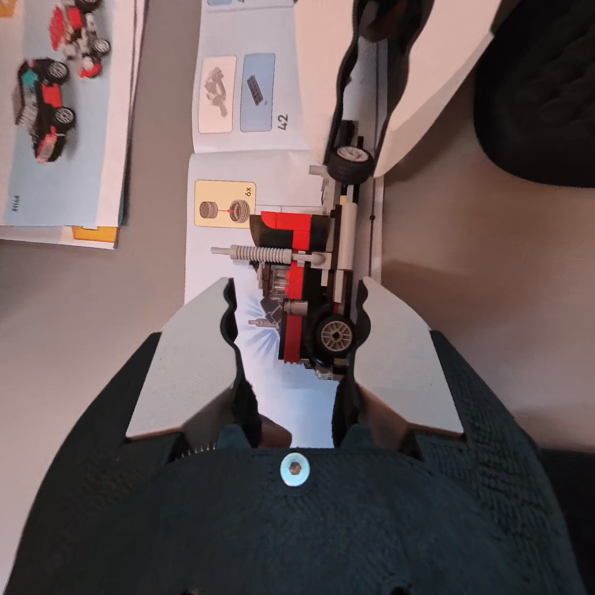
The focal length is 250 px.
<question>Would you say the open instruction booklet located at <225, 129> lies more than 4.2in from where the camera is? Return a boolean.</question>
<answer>True</answer>
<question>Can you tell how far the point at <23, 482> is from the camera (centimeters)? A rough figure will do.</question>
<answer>Looks like 17cm.</answer>
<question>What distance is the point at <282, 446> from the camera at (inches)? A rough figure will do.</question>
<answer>Depth: 4in.</answer>
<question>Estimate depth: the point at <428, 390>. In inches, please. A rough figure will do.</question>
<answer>Its depth is about 3in.</answer>
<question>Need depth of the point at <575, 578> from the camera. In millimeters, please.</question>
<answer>That's 40mm.</answer>
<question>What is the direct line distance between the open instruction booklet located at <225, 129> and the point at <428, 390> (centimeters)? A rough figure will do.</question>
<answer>19cm or so.</answer>
